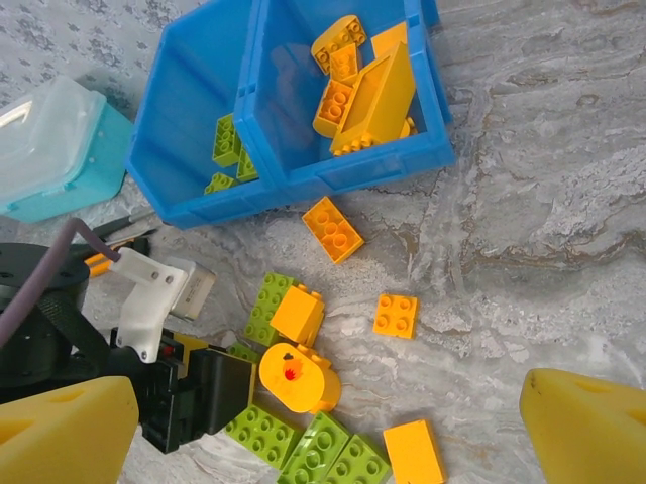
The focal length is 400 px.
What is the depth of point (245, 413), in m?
0.324
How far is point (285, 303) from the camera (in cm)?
33.7
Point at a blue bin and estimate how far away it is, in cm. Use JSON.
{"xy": [234, 55], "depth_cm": 49.6}
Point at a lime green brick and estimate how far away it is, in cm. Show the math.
Location: (258, 332)
Edges: (259, 342), (281, 275)
Span in the image = √((281 − 259)² + (342 − 275)²) = 71 px
Actual span ≈ 6.2 cm
Depth = focal length × actual span / span in the image = 400 × 6.2 / 71 = 34.9 cm
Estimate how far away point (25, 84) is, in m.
0.622
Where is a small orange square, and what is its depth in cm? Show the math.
Location: (396, 320)
Edges: (393, 335), (398, 295)
Span in the image = √((398 − 393)² + (335 − 295)²) = 40 px
Actual span ≈ 3.1 cm
Depth = focal length × actual span / span in the image = 400 × 3.1 / 40 = 31.0 cm
